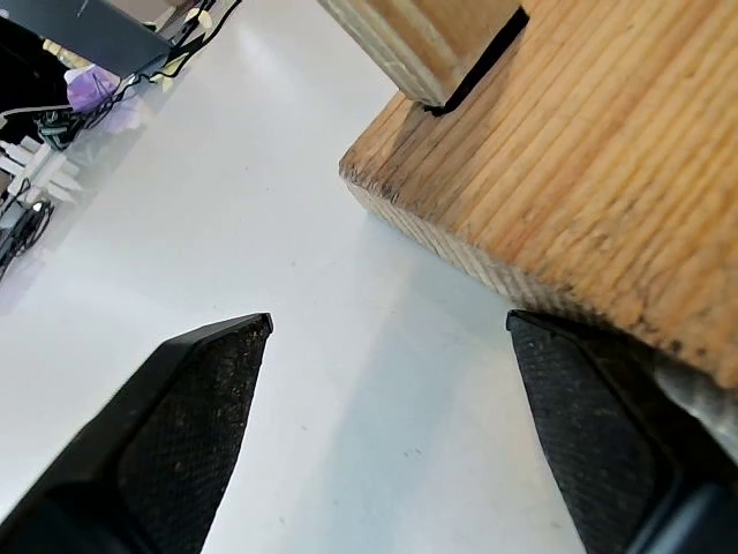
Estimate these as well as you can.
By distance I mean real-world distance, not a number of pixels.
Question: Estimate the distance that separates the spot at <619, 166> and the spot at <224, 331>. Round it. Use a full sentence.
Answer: Between the spot at <619, 166> and the spot at <224, 331>, the distance is 4 in.

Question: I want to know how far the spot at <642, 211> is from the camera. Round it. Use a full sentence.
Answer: The distance from the camera to the spot at <642, 211> is 3 in.

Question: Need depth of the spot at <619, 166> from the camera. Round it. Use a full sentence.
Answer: Measured from the camera, the spot at <619, 166> is 3 in away.

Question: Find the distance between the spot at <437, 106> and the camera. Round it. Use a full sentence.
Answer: From where the picture was taken, the spot at <437, 106> is about 4 in away.

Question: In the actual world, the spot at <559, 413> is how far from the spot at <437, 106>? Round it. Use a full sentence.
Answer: Taking depth into account, the spot at <559, 413> and the spot at <437, 106> are 4 in apart.

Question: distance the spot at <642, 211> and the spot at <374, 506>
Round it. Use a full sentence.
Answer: Taking depth into account, the spot at <642, 211> and the spot at <374, 506> are 4 in apart.

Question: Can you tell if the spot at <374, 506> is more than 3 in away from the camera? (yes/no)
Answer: Yes

